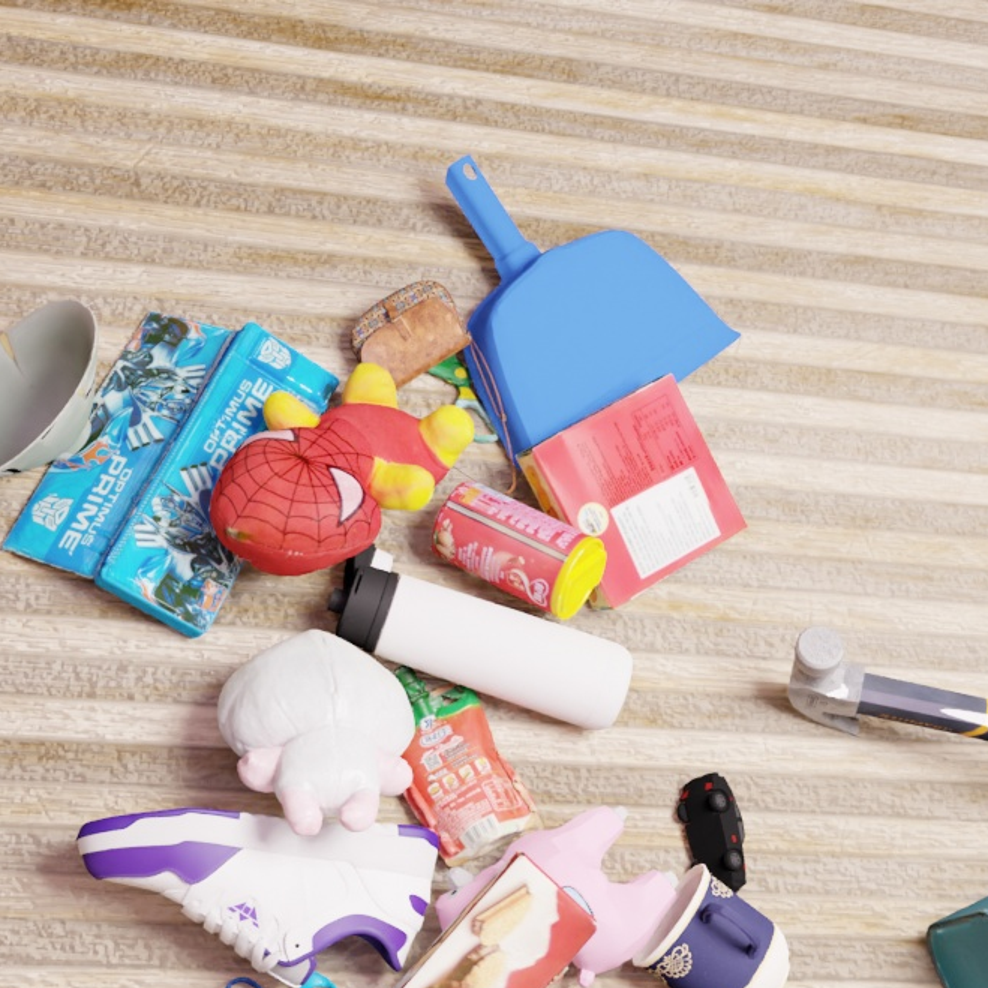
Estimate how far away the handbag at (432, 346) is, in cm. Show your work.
Opposite edges: (350, 339), (497, 443)
Physical size across the view: about 14.5 cm
Apparent size = sqrt((497 - 350)^2 + (443 - 339)^2) = 180 px
Focal length: about 1380 px
Depth = focal length * physical size / apparent size = 1380 * 14.5 / 180 = 111.2 cm
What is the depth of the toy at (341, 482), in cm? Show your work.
Opposite edges: (388, 370), (261, 571)
Physical size across the view: about 17.7 cm
Apparent size = sqrt((388 - 261)^2 + (571 - 370)^2) = 238 px
Depth = focal length * physical size / apparent size = 1380 * 17.7 / 238 = 102.6 cm
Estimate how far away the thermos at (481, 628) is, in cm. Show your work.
Opposite edges: (337, 590), (625, 703)
Physical size across the view: about 23.5 cm
Apparent size = sqrt((625 - 337)^2 + (703 - 590)^2) = 309 px
Depth = focal length * physical size / apparent size = 1380 * 23.5 / 309 = 105.0 cm
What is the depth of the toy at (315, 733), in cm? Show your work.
Opposite edges: (315, 630), (315, 834)
Physical size across the view: about 14.1 cm
Apparent size = 834 - 630 = 204 px
Depth = focal length * physical size / apparent size = 1380 * 14.1 / 204 = 95.4 cm
